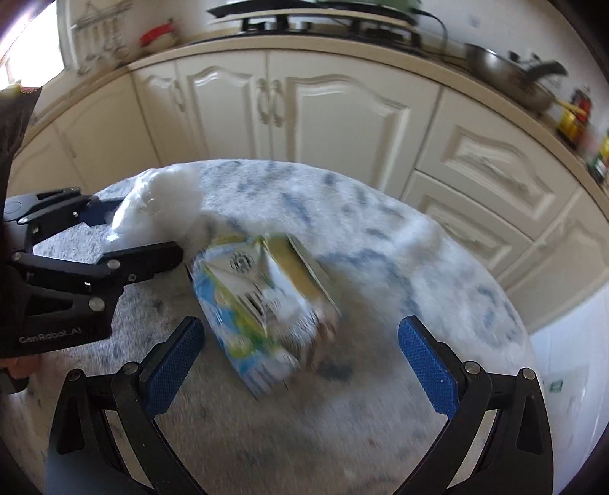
[request] In this picture, how far from the camera is pixel [399, 297]?
[1] 0.121 meters
[2] 0.082 meters
[reply] [1] 0.121 meters
[request] Find the distance between pixel [354, 93] and the crushed blue-and-green carton at [263, 308].
[1] 0.696 meters
[2] 0.243 meters
[3] 0.490 meters
[4] 0.345 meters
[reply] [3] 0.490 meters
[request] dist pixel [242, 67] to pixel [203, 370]?
[1] 0.146 meters
[2] 0.656 meters
[3] 1.389 meters
[4] 0.310 meters
[reply] [2] 0.656 meters
[request] camera to the crushed blue-and-green carton at [263, 308] distance pls
[1] 0.054 meters
[2] 0.098 meters
[reply] [2] 0.098 meters
[request] depth check: pixel [394, 260] beyond pixel [242, 67]?
[1] No
[2] Yes
[reply] [1] No
[request] Does pixel [203, 370] lie farther from the camera than pixel [354, 93]?
[1] Yes
[2] No
[reply] [2] No
[request] Going by depth from the camera, is pixel [391, 313] the nearer one relative to pixel [329, 417]?
[1] Yes
[2] No
[reply] [2] No
